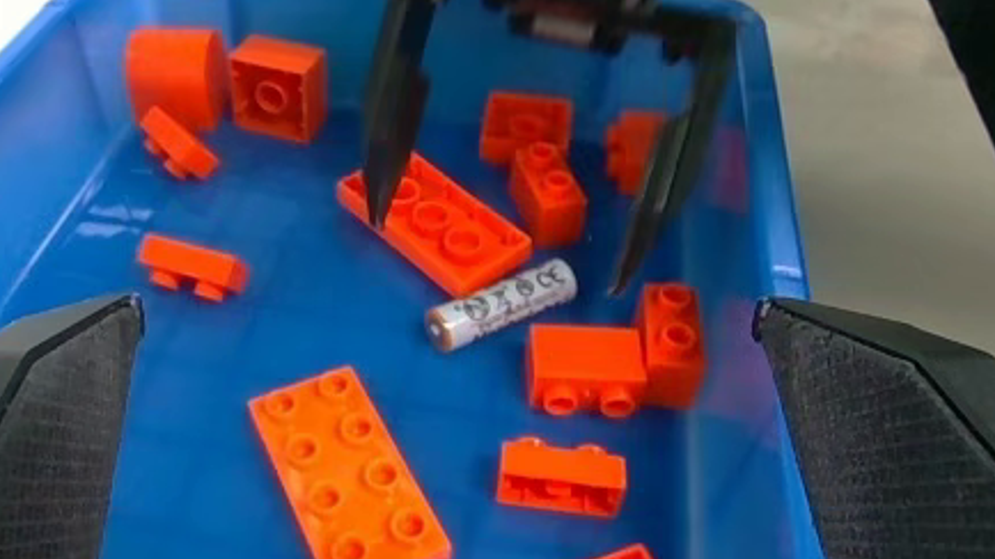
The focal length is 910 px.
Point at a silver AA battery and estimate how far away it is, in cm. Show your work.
Location: (519, 296)
Edge pixels: (430, 335), (574, 275)
Size in pixels = √((574 - 430)² + (335 - 275)²) = 156 px
True size ≈ 4.7 cm
Distance from the camera = focal length × true size / size in pixels = 910 × 4.7 / 156 = 27.4 cm
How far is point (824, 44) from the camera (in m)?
0.41
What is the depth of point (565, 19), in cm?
24.1
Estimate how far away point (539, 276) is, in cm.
27.1
